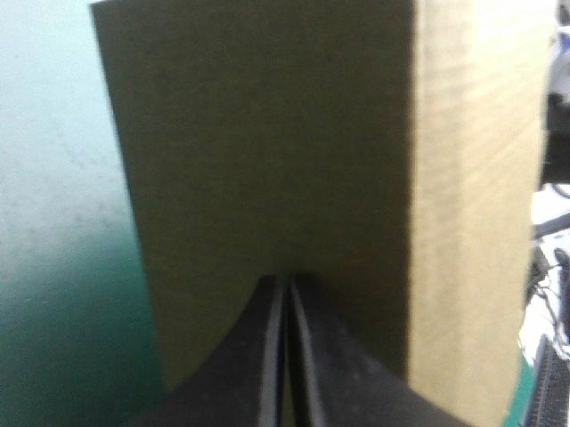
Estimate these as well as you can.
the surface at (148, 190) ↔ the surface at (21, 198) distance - 7.6 inches.
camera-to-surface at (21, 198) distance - 11.9 inches.
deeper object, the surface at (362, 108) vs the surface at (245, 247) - The surface at (245, 247).
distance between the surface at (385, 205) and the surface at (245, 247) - 1.9 inches.
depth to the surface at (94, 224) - 13.0 inches.
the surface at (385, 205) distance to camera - 4.0 inches.
